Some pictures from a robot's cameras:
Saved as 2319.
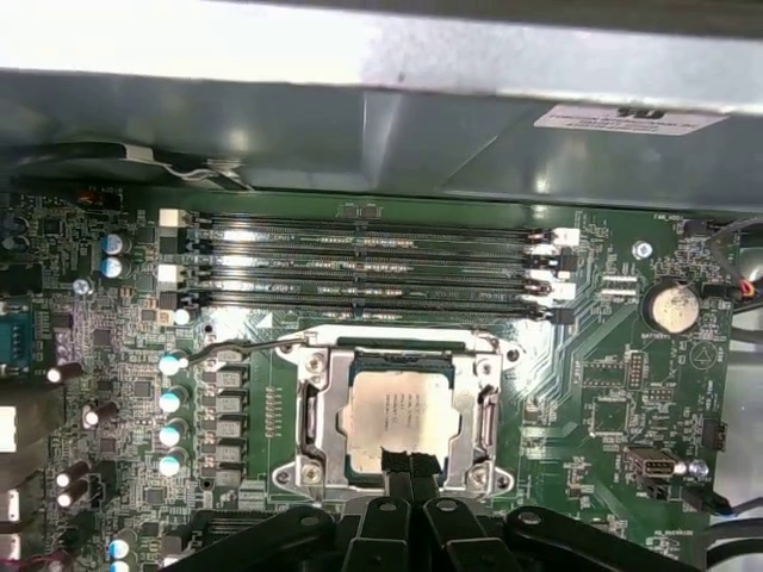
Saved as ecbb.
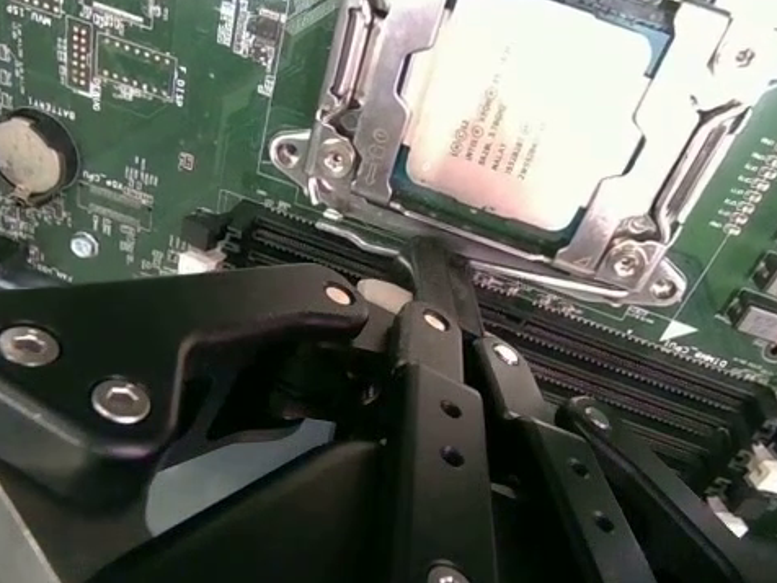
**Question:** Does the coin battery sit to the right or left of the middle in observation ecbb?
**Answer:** left

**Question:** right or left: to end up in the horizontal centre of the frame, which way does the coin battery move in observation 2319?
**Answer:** left

